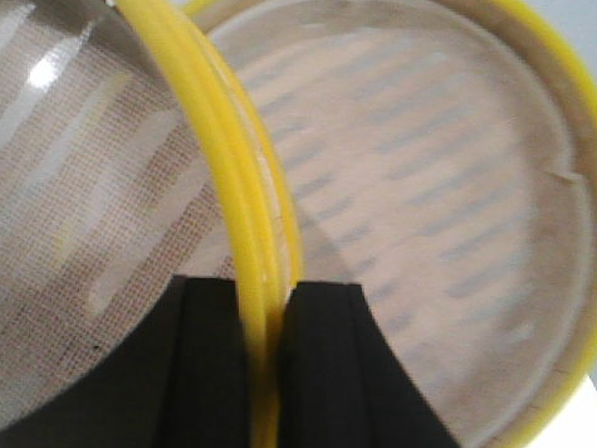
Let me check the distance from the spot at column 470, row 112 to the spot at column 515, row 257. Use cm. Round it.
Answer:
7
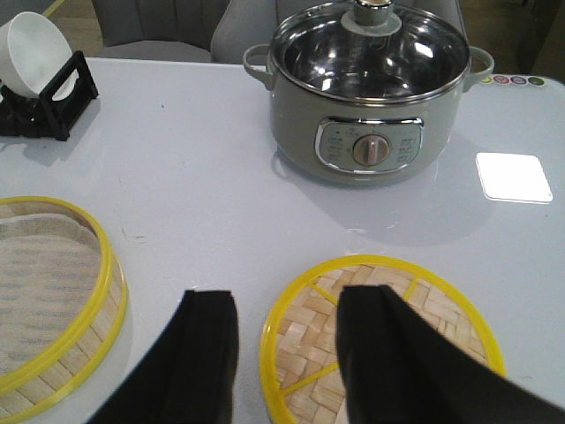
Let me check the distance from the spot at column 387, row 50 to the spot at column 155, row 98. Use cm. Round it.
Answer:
39
